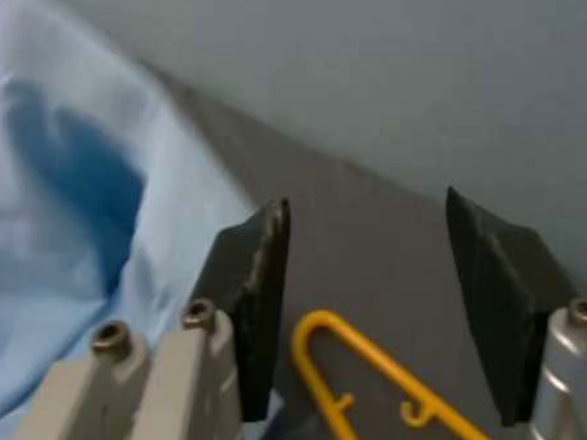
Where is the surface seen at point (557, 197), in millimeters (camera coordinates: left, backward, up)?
(-292, -438, 19)

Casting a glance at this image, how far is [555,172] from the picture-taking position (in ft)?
1.408

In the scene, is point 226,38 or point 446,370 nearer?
point 446,370

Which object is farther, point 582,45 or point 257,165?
point 257,165

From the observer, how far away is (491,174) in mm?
470

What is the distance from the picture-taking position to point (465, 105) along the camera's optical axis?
454 mm

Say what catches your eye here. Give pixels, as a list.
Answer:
- yellow hanger (438, 408)

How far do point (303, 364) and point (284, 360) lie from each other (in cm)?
1.8

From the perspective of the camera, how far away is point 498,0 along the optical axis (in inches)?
15.44

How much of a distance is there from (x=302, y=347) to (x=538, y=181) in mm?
295

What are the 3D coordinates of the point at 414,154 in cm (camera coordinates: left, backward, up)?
(-15.1, -51.7, 6.2)

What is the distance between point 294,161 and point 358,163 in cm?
8.6

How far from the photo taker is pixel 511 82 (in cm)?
41.6

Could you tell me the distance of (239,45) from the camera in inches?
23.45

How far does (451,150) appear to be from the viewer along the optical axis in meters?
0.486

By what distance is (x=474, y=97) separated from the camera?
0.444 meters

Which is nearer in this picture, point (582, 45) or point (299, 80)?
point (582, 45)

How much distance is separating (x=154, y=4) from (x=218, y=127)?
18.2 centimetres
